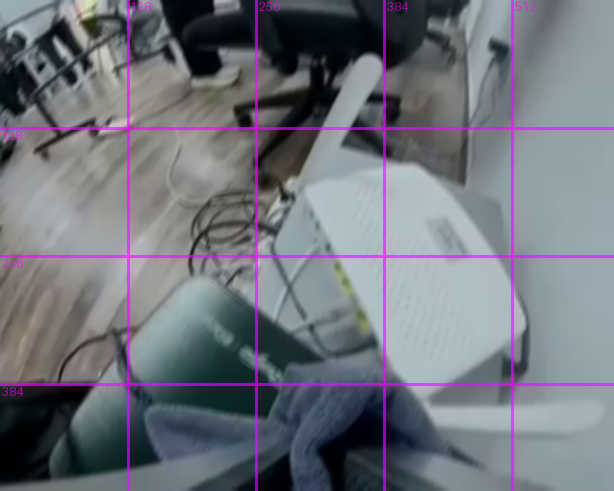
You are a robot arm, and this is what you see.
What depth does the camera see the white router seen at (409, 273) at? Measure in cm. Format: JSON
{"answer_cm": 16.6}
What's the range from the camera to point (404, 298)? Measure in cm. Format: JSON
{"answer_cm": 15.7}
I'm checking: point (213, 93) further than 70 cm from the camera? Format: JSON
{"answer": true}
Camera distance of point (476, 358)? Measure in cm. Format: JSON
{"answer_cm": 13.4}
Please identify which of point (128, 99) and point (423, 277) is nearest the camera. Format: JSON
{"answer": "point (423, 277)"}
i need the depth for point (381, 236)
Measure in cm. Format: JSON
{"answer_cm": 18.3}
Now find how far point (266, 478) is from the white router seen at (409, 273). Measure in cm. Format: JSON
{"answer_cm": 14.5}
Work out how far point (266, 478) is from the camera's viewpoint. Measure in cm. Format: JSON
{"answer_cm": 6.1}
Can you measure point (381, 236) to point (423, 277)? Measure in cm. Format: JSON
{"answer_cm": 4.1}
